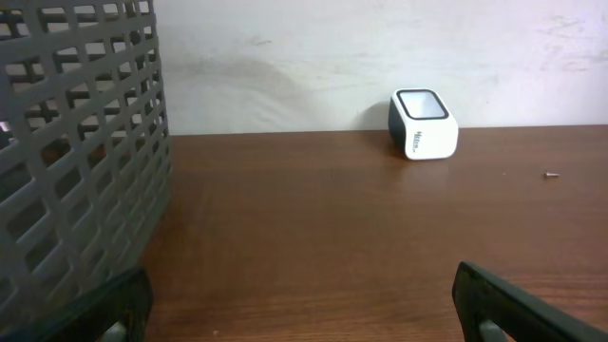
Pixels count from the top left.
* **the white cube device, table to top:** 84 millimetres
